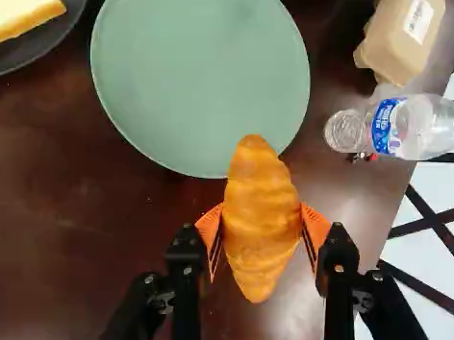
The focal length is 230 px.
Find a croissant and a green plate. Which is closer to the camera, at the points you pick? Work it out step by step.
Croissant: pixel (263, 225), depth ~ 16.2 cm
Green plate: pixel (200, 61), depth ~ 28.2 cm
Comparison: 16.2 < 28.2
Answer: croissant
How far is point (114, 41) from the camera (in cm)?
24.5
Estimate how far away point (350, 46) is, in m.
0.358
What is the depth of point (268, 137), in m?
0.312
